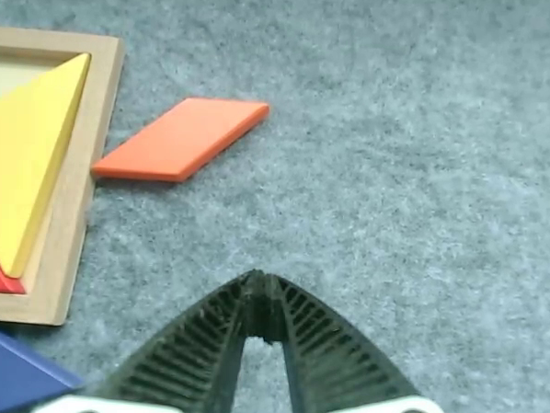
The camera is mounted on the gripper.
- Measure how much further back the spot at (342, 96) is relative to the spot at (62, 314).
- ~3.2 cm
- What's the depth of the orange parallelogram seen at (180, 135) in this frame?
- ~17.0 cm
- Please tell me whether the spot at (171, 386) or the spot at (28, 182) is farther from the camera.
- the spot at (28, 182)
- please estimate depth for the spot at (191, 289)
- ~16.1 cm
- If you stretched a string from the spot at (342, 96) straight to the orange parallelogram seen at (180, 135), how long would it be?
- ~7.4 cm
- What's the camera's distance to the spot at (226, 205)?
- ~17.1 cm
